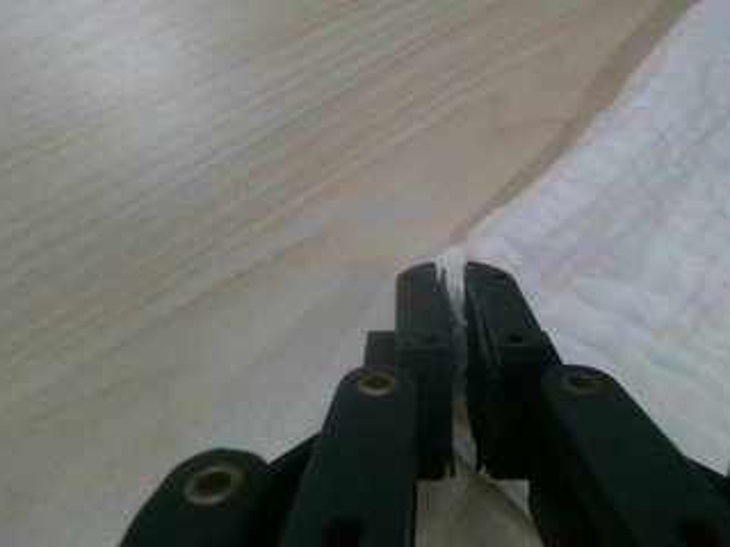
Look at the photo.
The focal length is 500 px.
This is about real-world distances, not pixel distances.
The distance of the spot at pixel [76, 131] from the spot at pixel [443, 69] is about 11 centimetres.
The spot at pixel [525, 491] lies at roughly 9 centimetres from the camera.
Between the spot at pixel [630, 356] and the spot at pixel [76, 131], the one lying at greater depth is the spot at pixel [76, 131].
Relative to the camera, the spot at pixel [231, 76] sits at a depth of 15 centimetres.
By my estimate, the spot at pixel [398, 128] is 15 centimetres from the camera.
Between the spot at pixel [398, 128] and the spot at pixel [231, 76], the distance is 5 centimetres.
